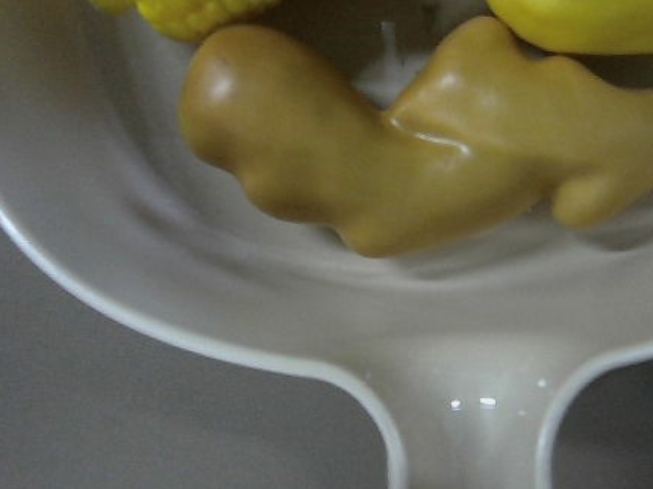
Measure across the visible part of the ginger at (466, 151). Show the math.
Actual size ~ 4.9 cm
Endpoints: (462, 25), (470, 234)
Size in the image = sqrt((470 - 462)**2 + (234 - 25)**2) = 209 px
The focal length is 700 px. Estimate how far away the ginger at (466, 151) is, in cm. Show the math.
Depth = focal length * actual size / size in the image = 700 * 4.9 / 209 = 16.4 cm
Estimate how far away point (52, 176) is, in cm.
16.9
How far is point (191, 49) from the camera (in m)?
0.193
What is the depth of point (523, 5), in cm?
14.8
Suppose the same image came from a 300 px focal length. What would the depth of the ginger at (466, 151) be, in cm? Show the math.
Depth = focal length * actual size / size in the image = 300 * 4.9 / 209 = 7.0 cm
